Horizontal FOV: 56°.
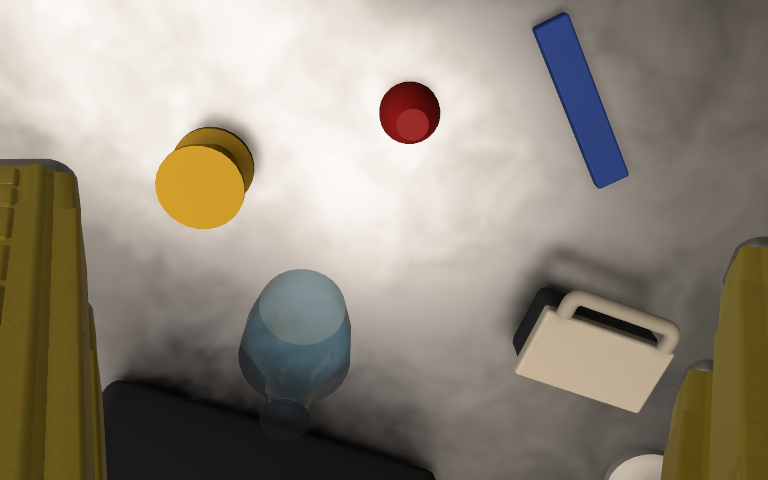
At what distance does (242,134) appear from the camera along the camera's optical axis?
525 mm

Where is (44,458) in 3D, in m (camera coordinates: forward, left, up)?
(0.075, 0.035, -0.023)

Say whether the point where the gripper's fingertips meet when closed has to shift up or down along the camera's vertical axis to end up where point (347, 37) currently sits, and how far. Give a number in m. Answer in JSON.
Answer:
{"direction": "up", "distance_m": 0.151}

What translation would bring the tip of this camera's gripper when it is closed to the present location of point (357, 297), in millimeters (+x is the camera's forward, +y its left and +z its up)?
(435, 25, -36)

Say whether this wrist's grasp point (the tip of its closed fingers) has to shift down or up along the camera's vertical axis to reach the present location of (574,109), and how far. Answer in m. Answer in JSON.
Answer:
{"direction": "up", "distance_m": 0.103}

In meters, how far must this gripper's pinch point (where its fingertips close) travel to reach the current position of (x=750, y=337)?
0.065

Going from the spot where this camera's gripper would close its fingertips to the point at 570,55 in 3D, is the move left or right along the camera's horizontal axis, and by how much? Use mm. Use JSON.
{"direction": "right", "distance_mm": 126}

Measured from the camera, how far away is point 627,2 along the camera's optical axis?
1.628ft

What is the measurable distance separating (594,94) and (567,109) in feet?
0.069

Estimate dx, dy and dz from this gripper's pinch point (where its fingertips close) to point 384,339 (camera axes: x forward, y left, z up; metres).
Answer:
(0.451, 0.003, -0.072)

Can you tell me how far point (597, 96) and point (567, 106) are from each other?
0.071ft

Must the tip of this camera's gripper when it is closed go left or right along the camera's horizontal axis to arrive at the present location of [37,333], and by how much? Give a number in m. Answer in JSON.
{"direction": "left", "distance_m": 0.047}

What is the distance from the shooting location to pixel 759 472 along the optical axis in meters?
0.084

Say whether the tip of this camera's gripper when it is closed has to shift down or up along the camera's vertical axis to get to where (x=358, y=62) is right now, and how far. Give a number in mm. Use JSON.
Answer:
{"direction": "up", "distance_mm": 135}

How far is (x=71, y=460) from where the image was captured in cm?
7.5

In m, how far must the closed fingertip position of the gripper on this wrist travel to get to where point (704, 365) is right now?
0.065

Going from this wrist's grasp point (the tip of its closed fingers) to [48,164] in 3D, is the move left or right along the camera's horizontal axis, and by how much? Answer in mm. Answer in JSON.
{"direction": "left", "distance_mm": 63}

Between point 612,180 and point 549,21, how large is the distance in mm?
127

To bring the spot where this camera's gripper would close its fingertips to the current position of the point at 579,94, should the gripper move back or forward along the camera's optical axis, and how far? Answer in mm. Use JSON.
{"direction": "forward", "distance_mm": 362}

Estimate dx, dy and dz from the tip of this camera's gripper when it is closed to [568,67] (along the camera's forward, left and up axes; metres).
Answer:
(0.354, -0.125, 0.130)
